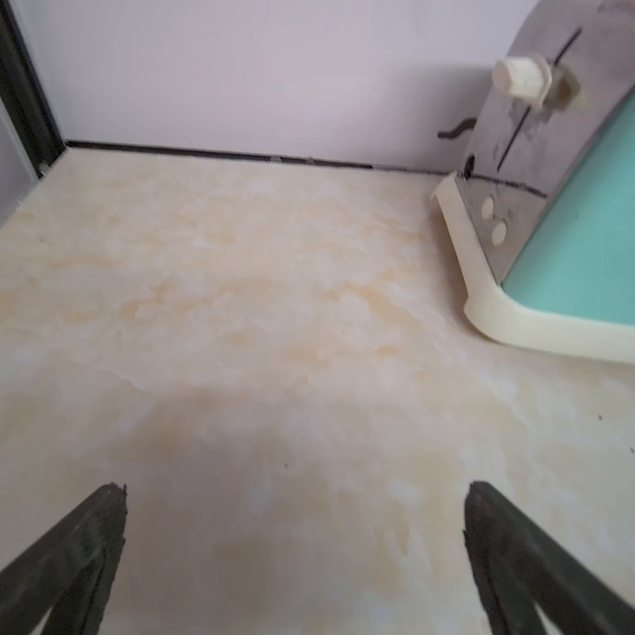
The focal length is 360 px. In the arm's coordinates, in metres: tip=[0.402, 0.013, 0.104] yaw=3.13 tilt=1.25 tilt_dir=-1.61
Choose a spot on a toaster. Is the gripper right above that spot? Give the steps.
Toaster: at (616, 203)
Going straight down, the gripper lands at: (277, 575)
Error right in the picture ≈ 0.160 m
Error up in the picture ≈ 0.123 m
Picture right, in the arm's axes = (cos(yaw), sin(yaw)) = (cos(3.13), sin(3.13)) = (-1.000, 0.012)
Picture up, in the arm's axes = (-sin(yaw), cos(yaw)) = (-0.012, -1.000)
Move = error right · picture right + error up · picture up = 0.160 · (-1.000, 0.012) + 0.123 · (-0.012, -1.000) = (-0.161, -0.121) m
New position = tip + move = (0.402, 0.013) + (-0.161, -0.121) = (0.241, -0.108) m
Length of the move = √((-0.161)² + (-0.121)²) = 0.201 m
Lined up (within 0.02 m)? 0.201 ≥ 0.02, so no
